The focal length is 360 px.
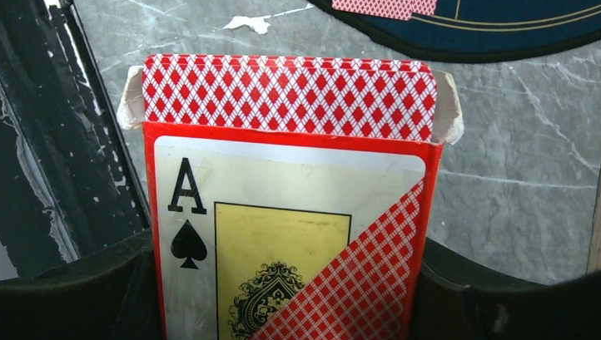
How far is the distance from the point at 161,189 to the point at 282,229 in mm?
29

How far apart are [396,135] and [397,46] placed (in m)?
0.24

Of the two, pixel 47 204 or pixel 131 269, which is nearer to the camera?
pixel 131 269

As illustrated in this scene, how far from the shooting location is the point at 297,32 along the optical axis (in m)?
0.28

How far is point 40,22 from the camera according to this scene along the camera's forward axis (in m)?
0.26

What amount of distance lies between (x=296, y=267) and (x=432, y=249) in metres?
0.04

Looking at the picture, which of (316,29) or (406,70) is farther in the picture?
(316,29)

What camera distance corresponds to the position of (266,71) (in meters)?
0.07

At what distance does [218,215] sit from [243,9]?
23.4 cm

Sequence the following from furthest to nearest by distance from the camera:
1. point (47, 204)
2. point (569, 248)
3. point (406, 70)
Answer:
point (569, 248)
point (47, 204)
point (406, 70)

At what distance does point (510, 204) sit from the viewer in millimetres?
339

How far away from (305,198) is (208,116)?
2.7 cm

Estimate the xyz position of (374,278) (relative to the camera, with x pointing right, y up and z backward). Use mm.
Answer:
(17, -25, -82)

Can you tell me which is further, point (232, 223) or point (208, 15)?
point (208, 15)

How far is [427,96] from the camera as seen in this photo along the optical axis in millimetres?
71

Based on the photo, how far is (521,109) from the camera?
0.32 metres

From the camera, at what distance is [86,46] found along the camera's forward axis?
0.891 feet

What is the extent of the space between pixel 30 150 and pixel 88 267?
0.27 metres

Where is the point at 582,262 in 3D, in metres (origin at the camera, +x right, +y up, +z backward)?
(0.286, -0.094, -0.364)

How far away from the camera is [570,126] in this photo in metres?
0.32

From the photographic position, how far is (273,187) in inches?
3.12

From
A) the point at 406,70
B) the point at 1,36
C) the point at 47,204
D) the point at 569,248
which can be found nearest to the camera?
the point at 406,70

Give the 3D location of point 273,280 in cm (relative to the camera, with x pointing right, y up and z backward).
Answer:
(-0.6, -2.6, -8.5)
